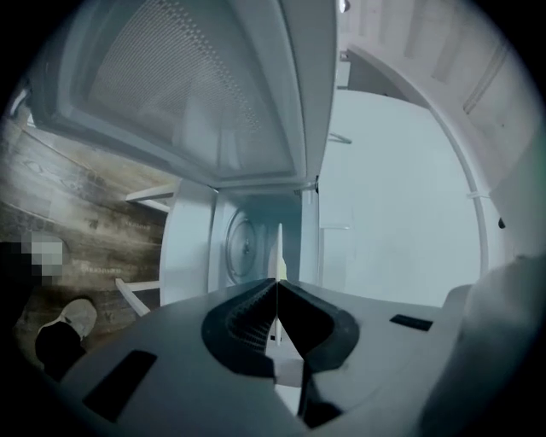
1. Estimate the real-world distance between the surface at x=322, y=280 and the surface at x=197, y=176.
~54.4 centimeters
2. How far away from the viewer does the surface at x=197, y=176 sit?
~21.4 centimeters
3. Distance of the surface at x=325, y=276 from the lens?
~48.0 centimeters
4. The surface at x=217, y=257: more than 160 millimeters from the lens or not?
Yes
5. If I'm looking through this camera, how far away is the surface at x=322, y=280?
~47.8 centimeters
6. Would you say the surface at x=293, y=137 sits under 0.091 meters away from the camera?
No
